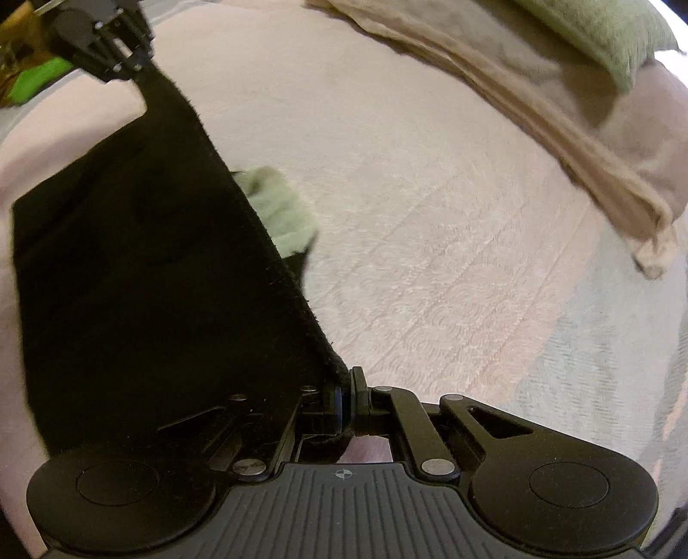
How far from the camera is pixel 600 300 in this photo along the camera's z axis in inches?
7.71

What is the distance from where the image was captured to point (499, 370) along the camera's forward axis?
0.577 feet

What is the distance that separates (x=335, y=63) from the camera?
0.276m

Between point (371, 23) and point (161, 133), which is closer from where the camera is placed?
point (161, 133)

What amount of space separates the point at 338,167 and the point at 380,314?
114mm

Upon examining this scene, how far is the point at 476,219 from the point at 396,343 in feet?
0.368

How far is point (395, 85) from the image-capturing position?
266 millimetres

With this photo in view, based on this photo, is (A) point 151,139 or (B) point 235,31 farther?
(B) point 235,31

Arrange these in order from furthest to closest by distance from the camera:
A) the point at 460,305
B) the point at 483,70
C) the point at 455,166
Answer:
the point at 483,70
the point at 455,166
the point at 460,305

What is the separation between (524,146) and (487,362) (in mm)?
221

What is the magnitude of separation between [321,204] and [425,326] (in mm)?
104

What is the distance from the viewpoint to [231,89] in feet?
0.834

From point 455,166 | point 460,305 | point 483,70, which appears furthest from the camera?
point 483,70

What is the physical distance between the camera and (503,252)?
205 millimetres

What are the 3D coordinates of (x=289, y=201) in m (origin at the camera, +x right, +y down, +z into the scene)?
(-0.030, -0.063, 0.210)

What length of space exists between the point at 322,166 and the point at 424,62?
223 millimetres

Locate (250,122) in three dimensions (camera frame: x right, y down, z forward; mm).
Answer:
(-70, -146, 237)

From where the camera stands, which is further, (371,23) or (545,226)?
(371,23)

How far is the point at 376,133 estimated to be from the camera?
23.7cm

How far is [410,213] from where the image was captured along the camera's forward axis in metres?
0.211

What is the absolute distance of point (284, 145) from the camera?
22.7cm

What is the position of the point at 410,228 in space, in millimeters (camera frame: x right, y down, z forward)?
(52, -44, 206)

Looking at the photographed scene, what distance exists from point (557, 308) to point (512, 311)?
4.4cm
